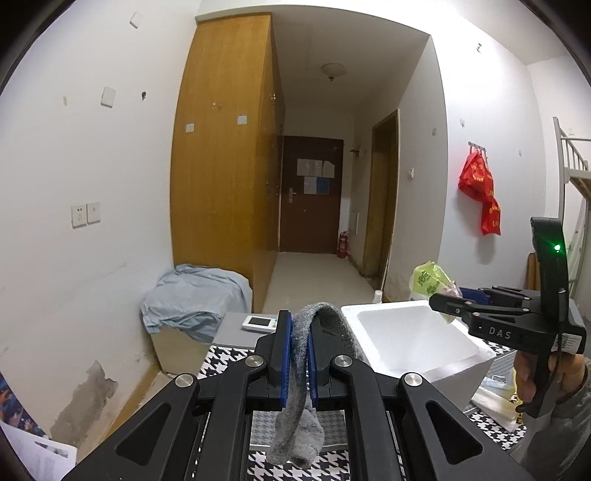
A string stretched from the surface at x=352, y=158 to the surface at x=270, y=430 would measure 4.0 m.
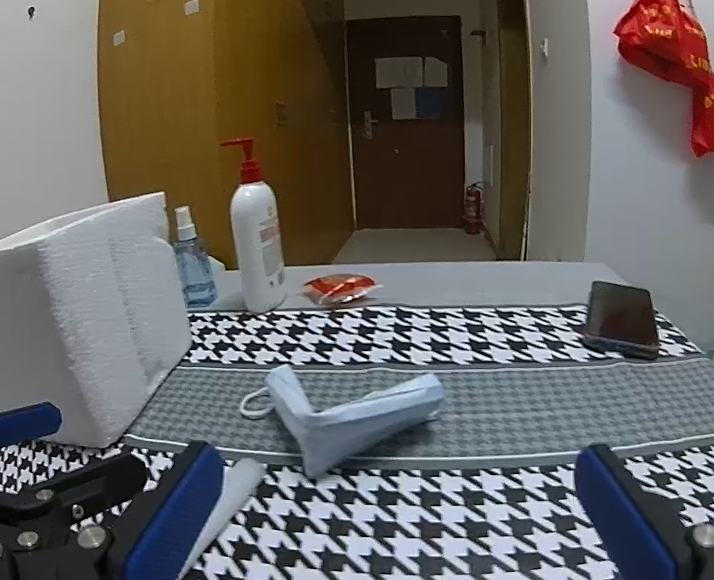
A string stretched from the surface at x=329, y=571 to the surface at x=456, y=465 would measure 0.1 m.
